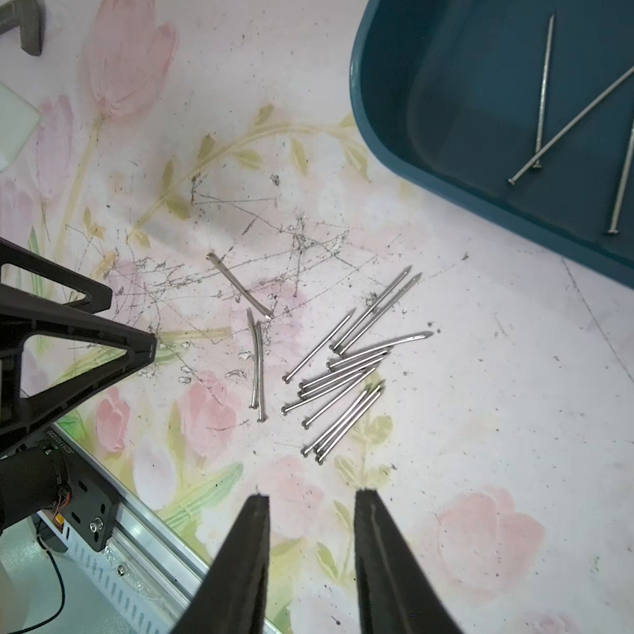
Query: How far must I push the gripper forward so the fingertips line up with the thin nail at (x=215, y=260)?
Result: around 0.22 meters
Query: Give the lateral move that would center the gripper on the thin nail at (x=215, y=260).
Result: 0.08 meters to the left
